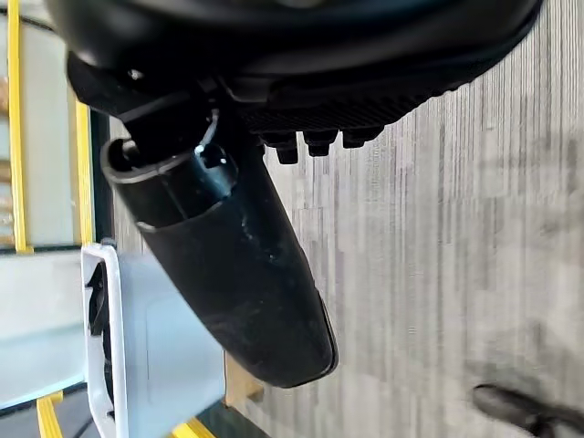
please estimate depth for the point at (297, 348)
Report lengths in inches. Approximately 3 inches.
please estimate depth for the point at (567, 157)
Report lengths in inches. Approximately 19 inches.
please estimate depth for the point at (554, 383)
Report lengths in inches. Approximately 19 inches.
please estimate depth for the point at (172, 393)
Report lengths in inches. Approximately 29 inches.
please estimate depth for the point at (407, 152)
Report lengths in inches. Approximately 26 inches.
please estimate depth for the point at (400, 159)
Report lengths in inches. Approximately 27 inches.
